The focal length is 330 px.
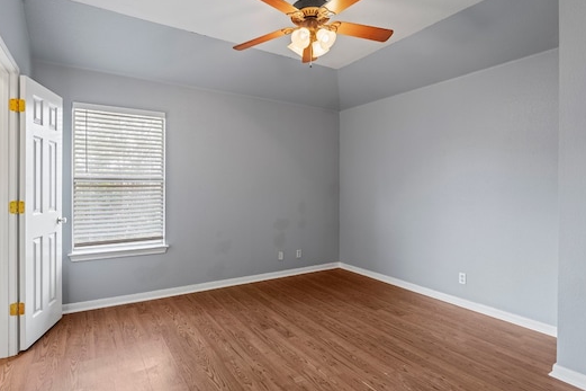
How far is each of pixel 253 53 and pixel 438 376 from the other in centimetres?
357

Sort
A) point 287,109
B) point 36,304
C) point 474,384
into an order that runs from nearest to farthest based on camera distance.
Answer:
point 474,384 < point 36,304 < point 287,109

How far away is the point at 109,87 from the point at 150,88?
43 centimetres

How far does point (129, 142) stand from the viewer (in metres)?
3.71

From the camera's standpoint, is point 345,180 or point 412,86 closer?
point 412,86

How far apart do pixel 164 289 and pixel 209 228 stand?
0.90 m

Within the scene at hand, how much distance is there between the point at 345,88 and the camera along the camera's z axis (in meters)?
4.71

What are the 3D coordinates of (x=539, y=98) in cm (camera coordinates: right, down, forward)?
(228, -90, 316)

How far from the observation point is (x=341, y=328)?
3.14m

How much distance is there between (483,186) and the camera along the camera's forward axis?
3.62 m

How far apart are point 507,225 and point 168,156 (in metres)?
3.79

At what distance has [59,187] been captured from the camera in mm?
3067

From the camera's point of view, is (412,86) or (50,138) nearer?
(50,138)

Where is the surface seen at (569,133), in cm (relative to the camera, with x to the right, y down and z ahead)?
(191, -43, 236)

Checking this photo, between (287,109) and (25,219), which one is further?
(287,109)

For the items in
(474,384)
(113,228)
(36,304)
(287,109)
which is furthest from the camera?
(287,109)

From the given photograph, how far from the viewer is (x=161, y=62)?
356 centimetres

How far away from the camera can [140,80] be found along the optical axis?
3729mm

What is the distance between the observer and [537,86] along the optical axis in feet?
10.4

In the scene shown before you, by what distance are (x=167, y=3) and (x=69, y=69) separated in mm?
1419

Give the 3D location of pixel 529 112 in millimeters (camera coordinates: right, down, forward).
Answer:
(2244, -796, 3237)

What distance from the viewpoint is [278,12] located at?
9.65ft

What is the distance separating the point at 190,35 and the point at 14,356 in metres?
3.25
